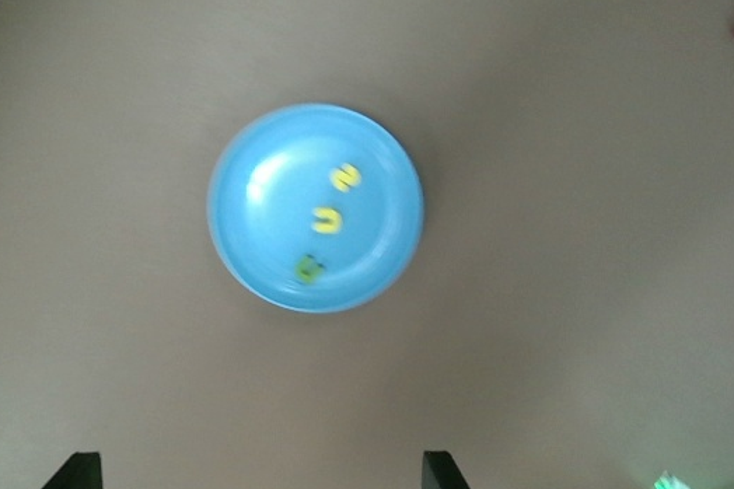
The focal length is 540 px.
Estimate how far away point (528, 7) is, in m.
0.476
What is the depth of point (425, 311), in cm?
55.7
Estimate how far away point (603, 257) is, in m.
0.537
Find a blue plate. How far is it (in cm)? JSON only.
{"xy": [314, 203], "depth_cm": 52.3}
